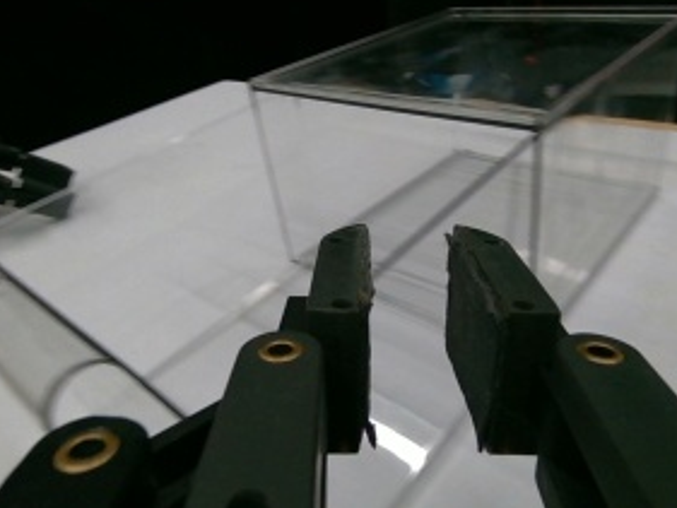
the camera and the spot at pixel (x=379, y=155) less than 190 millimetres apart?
no
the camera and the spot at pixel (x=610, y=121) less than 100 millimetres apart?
no
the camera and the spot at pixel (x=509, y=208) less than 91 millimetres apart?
no
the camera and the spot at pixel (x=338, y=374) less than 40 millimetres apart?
no
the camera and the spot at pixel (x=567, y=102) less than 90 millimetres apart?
no
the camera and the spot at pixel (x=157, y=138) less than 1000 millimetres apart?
yes
